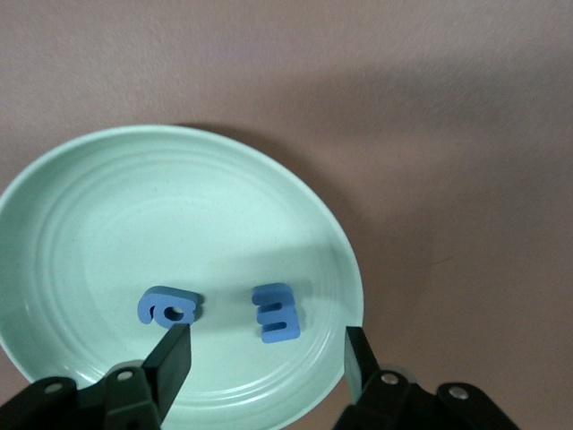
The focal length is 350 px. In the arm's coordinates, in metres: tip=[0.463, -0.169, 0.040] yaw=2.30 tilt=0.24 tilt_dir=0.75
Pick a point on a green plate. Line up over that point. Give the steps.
Green plate: pixel (126, 210)
Going straight down, the gripper lands at: (271, 304)
Offset right in the image ≈ -0.077 m
Offset up in the image ≈ 0.057 m
Image right, in the arm's axes = (cos(yaw), sin(yaw)) = (cos(2.30), sin(2.30)) = (-0.666, 0.746)
Image up, in the arm's axes = (-sin(yaw), cos(yaw)) = (-0.746, -0.666)
Move = offset right * image right + offset up * image up = -0.077 * (-0.666, 0.746) + 0.057 * (-0.746, -0.666) = (0.009, -0.095) m
Target = tip + move = (0.463, -0.169) + (0.009, -0.095) = (0.472, -0.264) m
Distance to move = sqrt(0.009^2 + (-0.095)^2) = 0.095 m
Lined up to begin with (within 0.02 m)? 0.095 >= 0.02, so no
